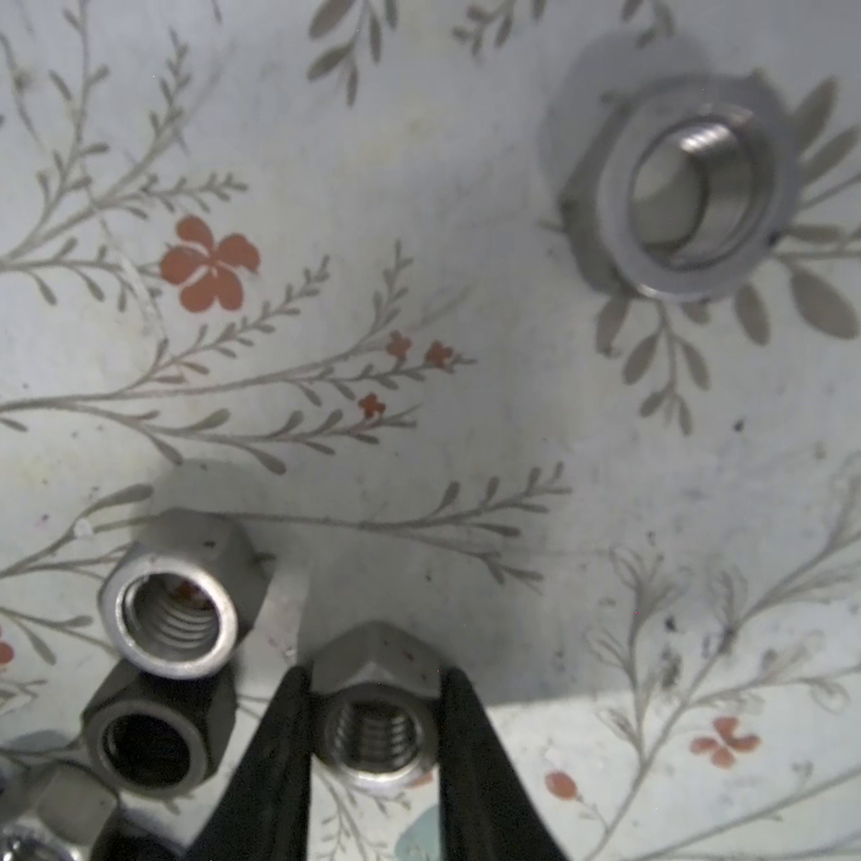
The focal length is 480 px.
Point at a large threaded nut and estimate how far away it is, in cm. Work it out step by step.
Location: (156, 725)
Endpoints: (82, 725), (230, 735)
Span in pixels = √((230 − 82)² + (735 − 725)²) = 148 px
Real span ≈ 2.6 cm
Distance = focal length × real span / span in pixels = 480 × 2.6 / 148 = 8.4 cm
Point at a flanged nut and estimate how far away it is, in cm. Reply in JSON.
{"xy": [181, 599], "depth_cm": 8.9}
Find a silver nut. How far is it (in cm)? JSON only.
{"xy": [52, 817], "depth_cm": 9.8}
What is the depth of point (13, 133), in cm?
7.2
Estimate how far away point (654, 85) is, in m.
0.066
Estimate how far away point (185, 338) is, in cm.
7.9
